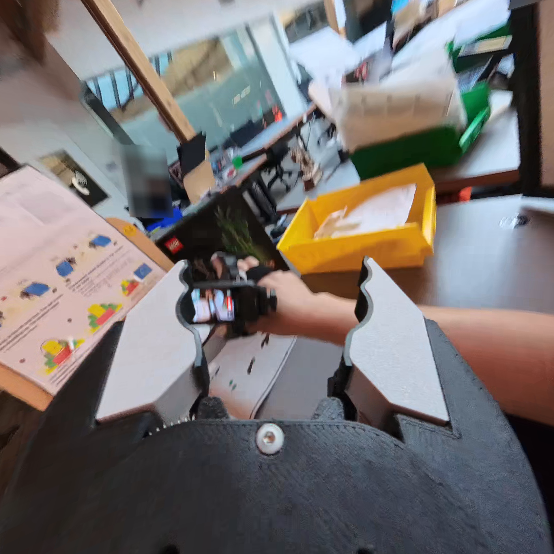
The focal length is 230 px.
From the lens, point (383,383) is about 0.065 m away.
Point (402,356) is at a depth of 0.072 m.
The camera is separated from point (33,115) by 3.200 m.
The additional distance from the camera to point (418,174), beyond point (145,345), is 0.412 m.
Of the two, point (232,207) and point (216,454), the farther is point (232,207).
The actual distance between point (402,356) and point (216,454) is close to 0.058 m.
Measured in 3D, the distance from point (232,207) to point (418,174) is 0.394 m.
